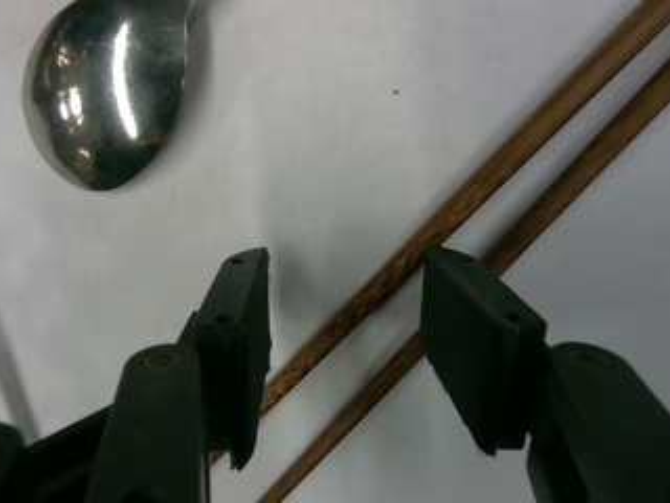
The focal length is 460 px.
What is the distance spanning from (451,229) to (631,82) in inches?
1.89

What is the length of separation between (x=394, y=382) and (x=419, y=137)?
63 millimetres

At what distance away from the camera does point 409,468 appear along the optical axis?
128 millimetres

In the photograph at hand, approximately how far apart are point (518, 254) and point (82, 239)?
111 millimetres

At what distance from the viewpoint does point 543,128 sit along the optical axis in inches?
3.94

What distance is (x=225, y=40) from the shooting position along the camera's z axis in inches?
4.02

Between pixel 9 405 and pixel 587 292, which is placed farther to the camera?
pixel 9 405

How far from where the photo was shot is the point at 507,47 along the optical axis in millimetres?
99

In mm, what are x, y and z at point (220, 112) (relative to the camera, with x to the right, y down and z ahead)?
(-27, -33, 106)

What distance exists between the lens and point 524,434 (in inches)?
2.90

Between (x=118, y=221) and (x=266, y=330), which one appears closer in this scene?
(x=266, y=330)

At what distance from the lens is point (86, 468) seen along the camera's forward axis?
0.059 metres

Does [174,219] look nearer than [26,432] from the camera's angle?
Yes

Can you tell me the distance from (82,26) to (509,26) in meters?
0.095

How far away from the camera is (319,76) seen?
10.3cm

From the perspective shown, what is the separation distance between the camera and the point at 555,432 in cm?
6.2

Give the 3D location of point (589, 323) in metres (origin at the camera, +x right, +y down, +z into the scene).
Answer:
(0.062, 0.018, 0.114)

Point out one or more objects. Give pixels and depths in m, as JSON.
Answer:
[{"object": "chopsticks", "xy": [511, 158], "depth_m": 0.102}]
